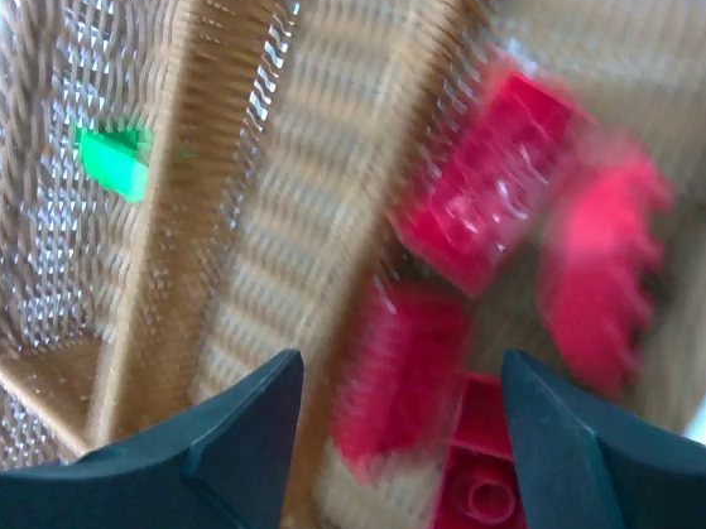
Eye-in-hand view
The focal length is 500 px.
1. How far forward of the tool tip is the green lego at (114, 160), along the tool axis?
About 10.3 cm along the axis.
2. Question for the scene: gripper goes 9 cm ahead in its facing direction — is the red legos at (496, 183) still beyond it? (yes/no)
No
3. Is the arm lined up on the red legos at (496, 183), give or take 2 cm? (yes/no)
No
